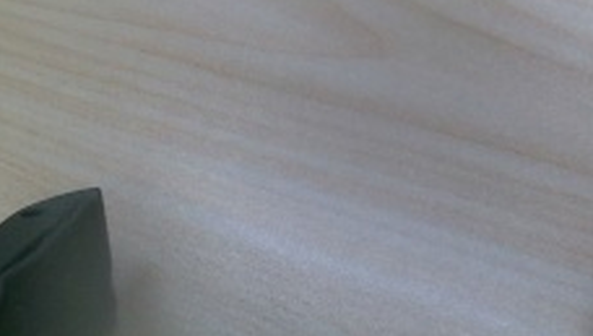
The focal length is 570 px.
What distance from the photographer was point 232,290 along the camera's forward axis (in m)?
0.118

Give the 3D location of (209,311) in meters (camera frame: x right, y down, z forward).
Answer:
(-0.017, 0.029, 0.117)

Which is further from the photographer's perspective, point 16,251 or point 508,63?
point 508,63

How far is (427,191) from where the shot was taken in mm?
124

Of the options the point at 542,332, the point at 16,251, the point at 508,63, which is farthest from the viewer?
the point at 508,63

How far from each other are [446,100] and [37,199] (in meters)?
0.096

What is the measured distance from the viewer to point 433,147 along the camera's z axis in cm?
12.8

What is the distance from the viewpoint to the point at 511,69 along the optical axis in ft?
0.444

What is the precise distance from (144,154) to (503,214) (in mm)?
82

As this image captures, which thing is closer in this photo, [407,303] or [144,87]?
[407,303]

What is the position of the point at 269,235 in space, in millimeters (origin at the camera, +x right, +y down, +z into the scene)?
(-6, 15, 122)

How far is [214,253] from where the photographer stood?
0.122m

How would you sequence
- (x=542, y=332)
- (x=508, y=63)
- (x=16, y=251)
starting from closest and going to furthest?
(x=16, y=251)
(x=542, y=332)
(x=508, y=63)

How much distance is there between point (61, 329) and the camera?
77mm

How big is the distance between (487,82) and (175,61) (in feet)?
0.254

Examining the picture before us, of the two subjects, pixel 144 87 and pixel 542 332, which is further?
pixel 144 87

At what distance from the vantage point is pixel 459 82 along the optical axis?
13.5cm

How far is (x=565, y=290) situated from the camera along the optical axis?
112 millimetres

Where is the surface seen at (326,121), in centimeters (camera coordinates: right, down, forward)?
(0.7, -1.1, 13.3)

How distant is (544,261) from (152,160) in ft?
0.293

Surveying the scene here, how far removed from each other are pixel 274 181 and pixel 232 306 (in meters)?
0.029

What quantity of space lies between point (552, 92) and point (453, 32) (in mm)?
29

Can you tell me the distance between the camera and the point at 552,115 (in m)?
0.129
